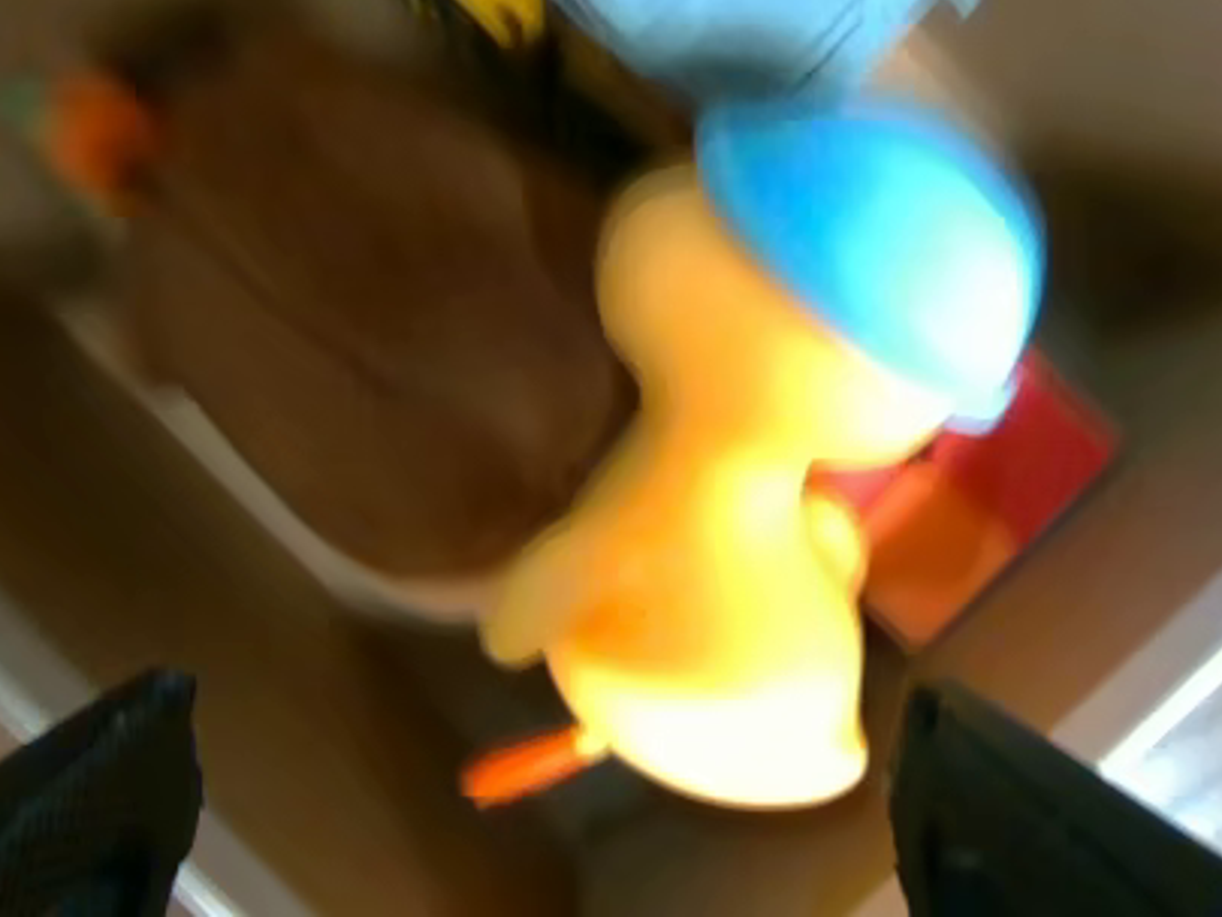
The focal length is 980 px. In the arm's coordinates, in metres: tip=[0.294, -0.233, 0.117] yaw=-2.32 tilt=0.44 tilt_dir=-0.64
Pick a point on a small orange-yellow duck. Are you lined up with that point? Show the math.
Small orange-yellow duck: at (819, 263)
Going straight down, the gripper lands at: (535, 621)
Offset right in the image ≈ 0.034 m
Offset up in the image ≈ 0.048 m
Image right, in the arm's axes = (cos(yaw), sin(yaw)) = (cos(-2.32), sin(-2.32)) = (-0.681, -0.732)
Image up, in the arm's axes = (-sin(yaw), cos(yaw)) = (0.732, -0.681)
Move = offset right × image right + offset up × image up = 0.034 × (-0.681, -0.732) + 0.048 × (0.732, -0.681) = (0.012, -0.058) m
New position = tip + move = (0.294, -0.233) + (0.012, -0.058) = (0.306, -0.291) m
Distance to move = √(0.012² + (-0.058)²) = 0.059 m
Lined up (within 0.02 m)? 0.059 ≥ 0.02, so no
